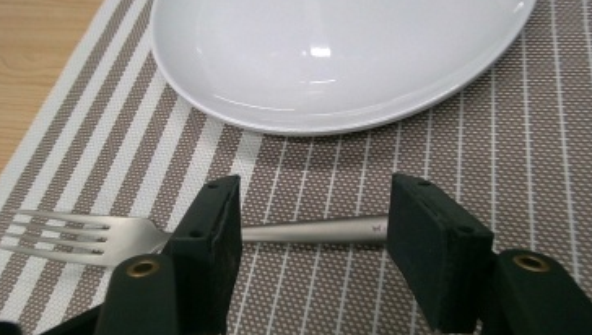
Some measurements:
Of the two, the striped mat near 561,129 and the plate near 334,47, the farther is the plate.
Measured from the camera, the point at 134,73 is 8.3 inches away.
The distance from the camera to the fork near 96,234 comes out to 6.3 inches.
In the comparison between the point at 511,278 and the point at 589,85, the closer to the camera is the point at 511,278.
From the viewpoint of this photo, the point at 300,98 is 6.9 inches away.
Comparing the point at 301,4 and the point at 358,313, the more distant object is the point at 301,4.
